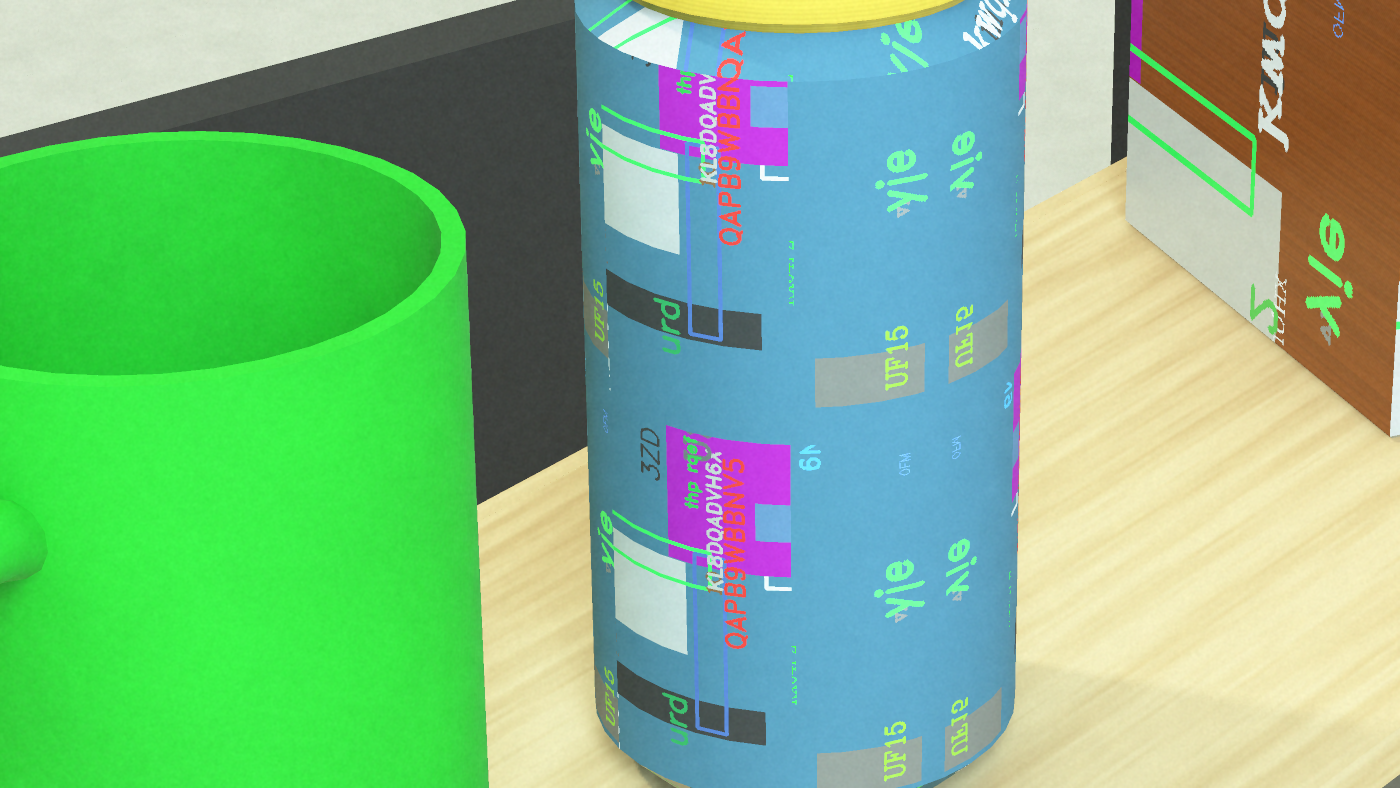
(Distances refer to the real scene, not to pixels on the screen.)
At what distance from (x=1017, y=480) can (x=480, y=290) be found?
19.91 inches

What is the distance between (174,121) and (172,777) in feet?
1.758

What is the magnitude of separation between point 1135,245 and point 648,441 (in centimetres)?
22.1

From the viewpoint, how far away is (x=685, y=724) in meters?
0.625

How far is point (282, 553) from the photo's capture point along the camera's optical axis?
1.723 feet

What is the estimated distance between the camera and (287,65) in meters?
1.086

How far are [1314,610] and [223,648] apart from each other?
0.219 meters

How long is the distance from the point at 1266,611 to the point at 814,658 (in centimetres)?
10.1

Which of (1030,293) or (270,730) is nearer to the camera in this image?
(270,730)

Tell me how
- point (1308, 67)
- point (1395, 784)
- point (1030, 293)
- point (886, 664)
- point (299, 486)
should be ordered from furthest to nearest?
point (1395, 784) → point (1030, 293) → point (1308, 67) → point (886, 664) → point (299, 486)

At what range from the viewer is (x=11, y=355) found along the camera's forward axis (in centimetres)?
58.0

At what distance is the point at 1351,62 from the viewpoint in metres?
0.726

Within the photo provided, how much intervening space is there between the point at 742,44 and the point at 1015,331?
6.5 cm

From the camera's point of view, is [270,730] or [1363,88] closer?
[270,730]

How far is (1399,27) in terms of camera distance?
27.92 inches

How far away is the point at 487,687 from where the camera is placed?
0.668 metres

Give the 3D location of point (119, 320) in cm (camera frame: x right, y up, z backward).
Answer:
(-7.7, 1.0, -58.7)

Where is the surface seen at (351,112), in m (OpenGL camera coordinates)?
(-0.085, 0.069, -1.080)

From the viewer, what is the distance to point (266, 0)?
4.561 meters

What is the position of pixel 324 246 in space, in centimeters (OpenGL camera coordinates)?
(-4.9, 1.9, -57.8)

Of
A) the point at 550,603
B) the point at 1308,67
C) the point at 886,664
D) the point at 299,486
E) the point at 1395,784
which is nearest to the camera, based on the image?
the point at 299,486

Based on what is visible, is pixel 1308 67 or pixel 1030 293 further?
pixel 1030 293

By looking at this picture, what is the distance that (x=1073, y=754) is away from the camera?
2.124 ft
